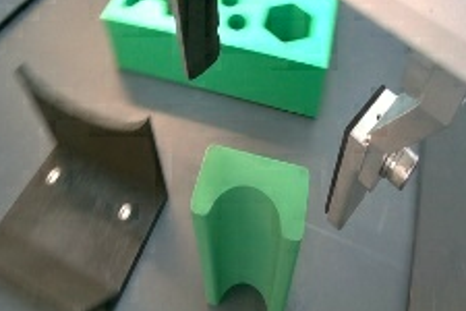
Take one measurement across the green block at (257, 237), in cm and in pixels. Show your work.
Physical size ~ 5.7 cm
Endpoints: (192, 221), (299, 247)
Apparent size = sqrt((299 - 192)**2 + (247 - 221)**2) = 110 px
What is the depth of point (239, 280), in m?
0.249
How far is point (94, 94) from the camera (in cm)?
34.8
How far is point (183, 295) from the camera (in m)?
0.251
